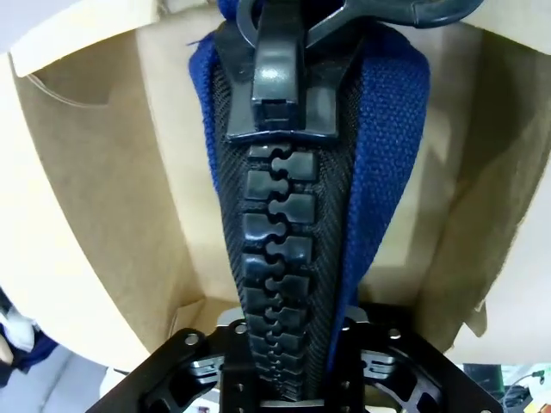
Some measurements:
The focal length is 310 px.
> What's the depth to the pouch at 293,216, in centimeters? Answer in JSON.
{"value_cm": 6.4}
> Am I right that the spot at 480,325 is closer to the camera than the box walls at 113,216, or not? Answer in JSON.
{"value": true}
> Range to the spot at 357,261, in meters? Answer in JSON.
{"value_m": 0.072}
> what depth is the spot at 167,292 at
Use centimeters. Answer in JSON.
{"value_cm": 21.8}
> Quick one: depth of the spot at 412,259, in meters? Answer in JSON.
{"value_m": 0.198}
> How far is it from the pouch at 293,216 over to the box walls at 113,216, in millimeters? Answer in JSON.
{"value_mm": 133}
